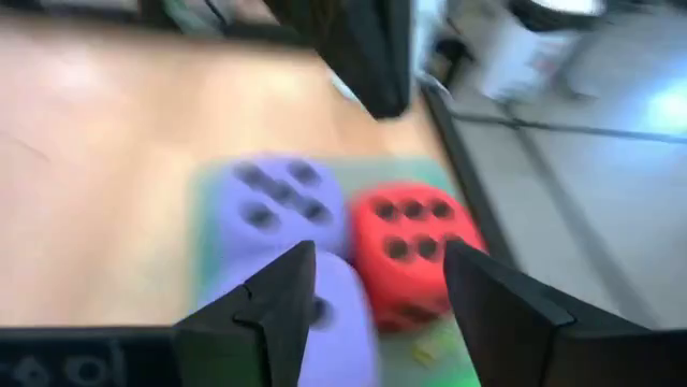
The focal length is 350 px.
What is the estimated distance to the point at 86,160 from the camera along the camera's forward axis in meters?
0.30

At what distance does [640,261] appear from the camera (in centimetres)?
173.0

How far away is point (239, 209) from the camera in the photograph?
0.21 m

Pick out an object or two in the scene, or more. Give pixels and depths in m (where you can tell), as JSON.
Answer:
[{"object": "red die", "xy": [413, 253]}, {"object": "teal tray", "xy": [204, 188], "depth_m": 0.312}]

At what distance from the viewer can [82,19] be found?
0.42 metres

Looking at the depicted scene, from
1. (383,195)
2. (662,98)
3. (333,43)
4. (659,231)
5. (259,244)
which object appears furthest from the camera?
(662,98)

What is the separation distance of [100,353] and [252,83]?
416mm

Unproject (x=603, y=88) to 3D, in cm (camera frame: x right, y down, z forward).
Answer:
(199.8, -86.9, 275.0)

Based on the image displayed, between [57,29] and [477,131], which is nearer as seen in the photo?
[57,29]

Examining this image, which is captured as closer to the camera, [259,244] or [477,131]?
[259,244]

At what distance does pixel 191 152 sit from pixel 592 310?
0.33 metres

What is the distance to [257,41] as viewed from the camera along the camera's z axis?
0.47 meters

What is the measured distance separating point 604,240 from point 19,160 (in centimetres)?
215.9

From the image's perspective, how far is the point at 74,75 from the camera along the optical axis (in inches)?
14.26

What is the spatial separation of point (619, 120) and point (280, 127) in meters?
2.95

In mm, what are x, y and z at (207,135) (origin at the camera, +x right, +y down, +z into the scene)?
(-135, -64, 351)

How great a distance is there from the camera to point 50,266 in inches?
9.64

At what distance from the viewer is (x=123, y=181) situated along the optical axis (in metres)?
0.30
